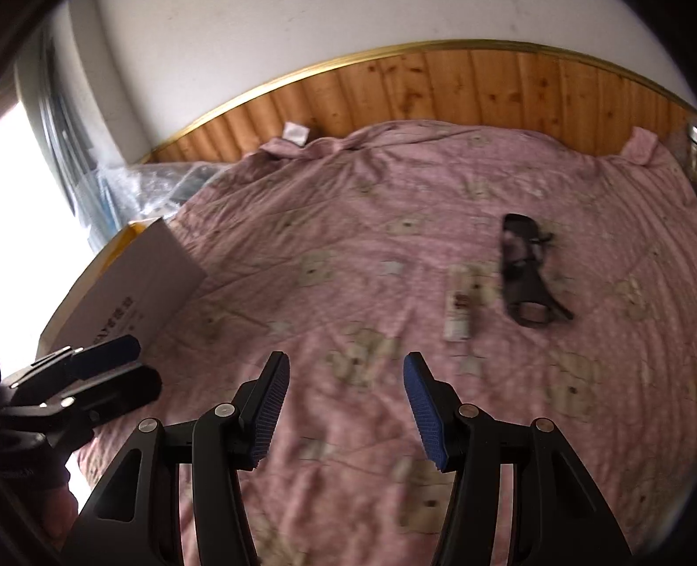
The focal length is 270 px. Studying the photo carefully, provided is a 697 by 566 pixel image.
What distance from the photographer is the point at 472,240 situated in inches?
10.89

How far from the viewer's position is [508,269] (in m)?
0.229

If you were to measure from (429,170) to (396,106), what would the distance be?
0.199 m

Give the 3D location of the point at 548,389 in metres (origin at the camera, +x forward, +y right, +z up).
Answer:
(0.149, 0.148, -0.077)

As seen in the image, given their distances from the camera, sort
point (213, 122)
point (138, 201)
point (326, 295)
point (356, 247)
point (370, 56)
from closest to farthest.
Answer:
point (326, 295) → point (356, 247) → point (370, 56) → point (213, 122) → point (138, 201)

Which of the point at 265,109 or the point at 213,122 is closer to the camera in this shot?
the point at 265,109

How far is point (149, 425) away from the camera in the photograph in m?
0.061

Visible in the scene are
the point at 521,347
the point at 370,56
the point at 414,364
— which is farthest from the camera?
the point at 370,56

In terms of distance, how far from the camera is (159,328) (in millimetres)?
299

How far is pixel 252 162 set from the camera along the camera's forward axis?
2.002 feet

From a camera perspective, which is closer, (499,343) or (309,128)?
(499,343)

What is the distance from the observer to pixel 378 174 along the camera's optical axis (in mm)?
458

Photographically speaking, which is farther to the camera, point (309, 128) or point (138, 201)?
point (138, 201)

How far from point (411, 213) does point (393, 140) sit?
263mm

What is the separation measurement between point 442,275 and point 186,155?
94.6 centimetres

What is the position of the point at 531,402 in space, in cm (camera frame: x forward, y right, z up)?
(14.8, 13.1, -8.4)

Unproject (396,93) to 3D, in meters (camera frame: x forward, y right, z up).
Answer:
(0.457, 0.099, 0.390)

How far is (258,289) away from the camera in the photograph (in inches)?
12.32

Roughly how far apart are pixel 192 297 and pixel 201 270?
43 mm

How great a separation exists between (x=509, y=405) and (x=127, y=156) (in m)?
1.236

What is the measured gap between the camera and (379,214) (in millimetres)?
360

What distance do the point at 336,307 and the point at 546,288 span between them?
19.5cm

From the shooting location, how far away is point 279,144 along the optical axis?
596 mm
